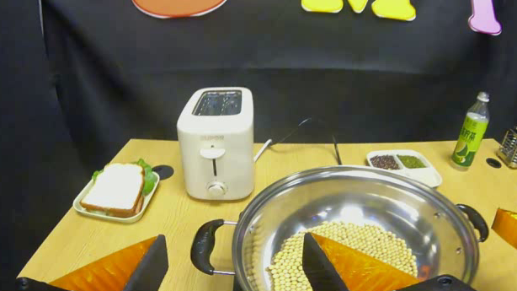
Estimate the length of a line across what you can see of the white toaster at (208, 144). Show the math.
Physical span ≈ 11.3 cm
Opposite edges: (180, 145), (254, 143)
Apparent span = √((254 - 180)² + (145 - 143)²) = 74 px
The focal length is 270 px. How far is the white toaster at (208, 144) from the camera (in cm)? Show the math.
Distance from the camera = focal length × physical span / apparent span = 270 × 11.3 / 74 = 41.2 cm
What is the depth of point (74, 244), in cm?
32.5
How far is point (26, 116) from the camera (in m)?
0.511
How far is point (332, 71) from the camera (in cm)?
67.2
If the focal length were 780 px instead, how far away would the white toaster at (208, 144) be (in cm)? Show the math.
Distance from the camera = focal length × physical span / apparent span = 780 × 11.3 / 74 = 119.1 cm
